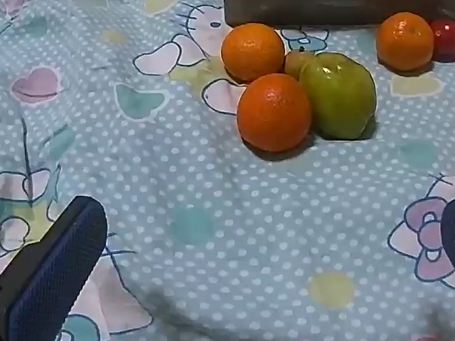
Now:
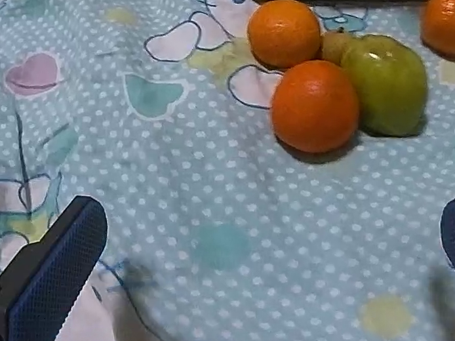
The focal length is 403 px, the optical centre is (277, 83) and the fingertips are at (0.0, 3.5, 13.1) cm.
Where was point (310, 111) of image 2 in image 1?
[269, 116]
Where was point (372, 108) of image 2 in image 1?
[323, 114]
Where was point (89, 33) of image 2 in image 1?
[86, 50]
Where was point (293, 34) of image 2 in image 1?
[259, 53]
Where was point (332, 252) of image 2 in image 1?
[285, 233]
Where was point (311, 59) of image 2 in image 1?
[271, 72]
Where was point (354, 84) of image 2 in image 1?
[308, 94]
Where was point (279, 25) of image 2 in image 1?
[247, 46]
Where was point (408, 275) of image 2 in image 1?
[352, 255]
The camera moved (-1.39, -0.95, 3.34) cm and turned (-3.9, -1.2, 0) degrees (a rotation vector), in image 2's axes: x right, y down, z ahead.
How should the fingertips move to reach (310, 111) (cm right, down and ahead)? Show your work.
In image 1: (269, 116)
Lens distortion: small
With the camera's turn undone = (269, 116) rotated by (3.9, 1.2, 0) degrees = (277, 88)
Shift in x = 277 - 310 = -33 px
Pixels from centre = 277 - 277 = 0 px
Depth = (focal length × move right - pixels from centre × move ahead) / shift = (403 × (-1.39) - 0 × 3.34) / (-33) = (-560.17 - 0) / (-33) = -560.17 / (-33) = 17.0 cm
Right of the camera = (x - centre x) × depth / focal length = (310 - 277) × 17.0 / 403 = 1.4 cm
Down from the camera = (y - centre y) × depth / focal length = (111 - 83) × 17.0 / 403 = 1.2 cm
From the fingertips = (right, down, depth) - fingertips = (1.4, 1.2, 17.0) - (0.0, 3.5, 13.1) = (1.4, -2.3, 3.9) cm
If I closed now, would that point be between the fingertips? no
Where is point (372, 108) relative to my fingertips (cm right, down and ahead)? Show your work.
In image 1: (323, 114)
Lens distortion: small
With the camera's turn undone = (323, 114) rotated by (3.9, 1.2, 0) degrees = (331, 87)
Shift in x = 331 - 372 = -41 px
Pixels from centre = 331 - 277 = 54 px
Depth = (focal length × move right - pixels from centre × move ahead) / shift = (403 × (-1.39) - 54 × 3.34) / (-41) = (-560.17 - 180.36) / (-41) = -740.53 / (-41) = 18.1 cm
Right of the camera ≈ 4.4 cm
Down from the camera ≈ 1.1 cm
From the fingertips = (right, down, depth) - fingertips = (4.4, 1.1, 18.1) - (0.0, 3.5, 13.1) = (4.4, -2.4, 5.0) cm
If I closed now, would that point be between the fingertips? no
